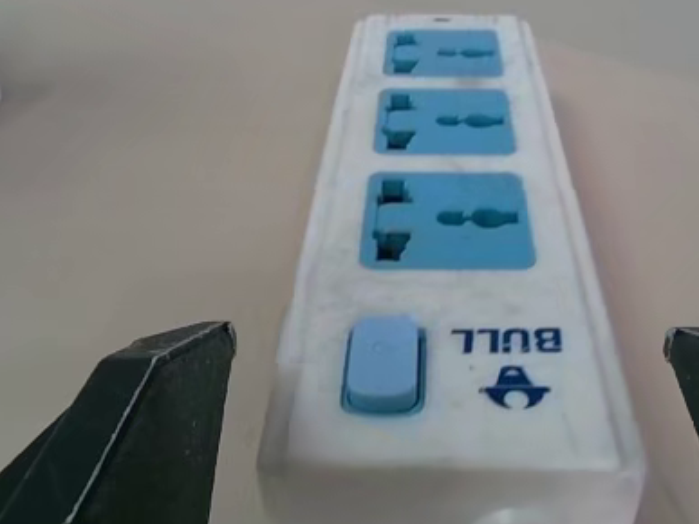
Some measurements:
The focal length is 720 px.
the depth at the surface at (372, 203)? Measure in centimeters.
14.9
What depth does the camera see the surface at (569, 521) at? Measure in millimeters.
107
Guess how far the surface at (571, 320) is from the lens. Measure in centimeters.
12.0
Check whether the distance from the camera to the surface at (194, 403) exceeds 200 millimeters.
No
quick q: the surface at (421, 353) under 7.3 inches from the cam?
Yes
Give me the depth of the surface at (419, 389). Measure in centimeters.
10.9
